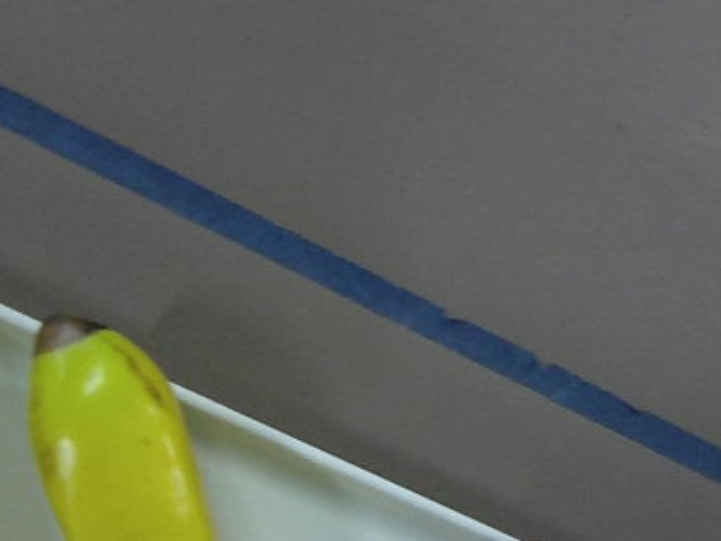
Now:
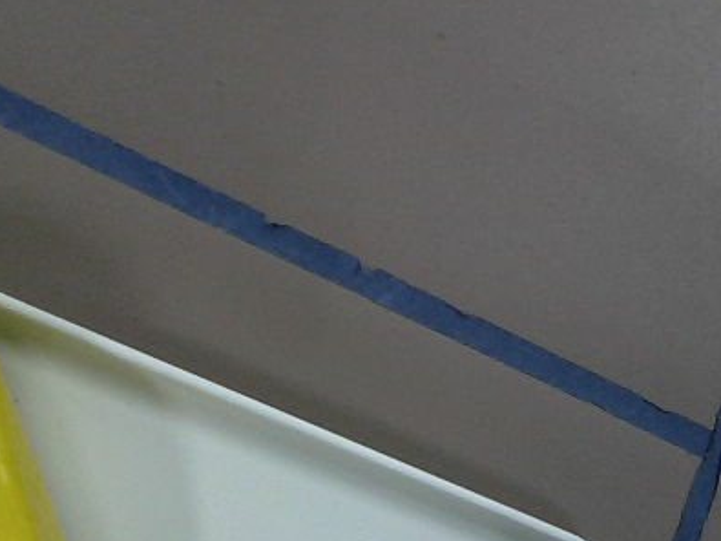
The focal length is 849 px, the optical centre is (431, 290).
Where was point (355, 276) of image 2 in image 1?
[531, 373]
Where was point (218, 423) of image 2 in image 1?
[400, 523]
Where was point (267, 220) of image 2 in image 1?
[446, 315]
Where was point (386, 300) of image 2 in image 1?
[561, 397]
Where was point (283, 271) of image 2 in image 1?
[462, 368]
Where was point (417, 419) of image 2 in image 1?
[591, 519]
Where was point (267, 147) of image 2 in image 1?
[448, 242]
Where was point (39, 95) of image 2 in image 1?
[232, 193]
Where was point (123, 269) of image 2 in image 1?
[309, 367]
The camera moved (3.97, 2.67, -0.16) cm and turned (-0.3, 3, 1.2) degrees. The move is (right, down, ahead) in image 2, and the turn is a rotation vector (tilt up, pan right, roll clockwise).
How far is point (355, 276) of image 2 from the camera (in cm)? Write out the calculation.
Same point in image 1: (531, 373)
Lens distortion: small
With the camera's turn undone = (531, 373) rotated by (0.3, -3, -1.2) degrees = (488, 366)
Disparity in x = 488 - 355 = 133 px
Pixels from centre = 488 - 431 = 57 px
Depth = (focal length × move right - pixels from centre × move ahead) / disparity = (849 × 3.97 - 57 × (-0.16)) / 133 = (3370.53 - (-9.12)) / 133 = 3379.65 / 133 = 25.4 cm
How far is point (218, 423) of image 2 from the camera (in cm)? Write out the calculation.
Same point in image 1: (400, 523)
Lens distortion: small
With the camera's turn undone = (400, 523) rotated by (0.3, -3, -1.2) degrees = (360, 520)
Disparity in x = 360 - 218 = 142 px
Pixels from centre = 360 - 431 = -71 px
Depth = (focal length × move right - pixels from centre × move ahead) / disparity = (849 × 3.97 - (-71) × (-0.16)) / 142 = (3370.53 - 11.36) / 142 = 3359.17 / 142 = 23.7 cm
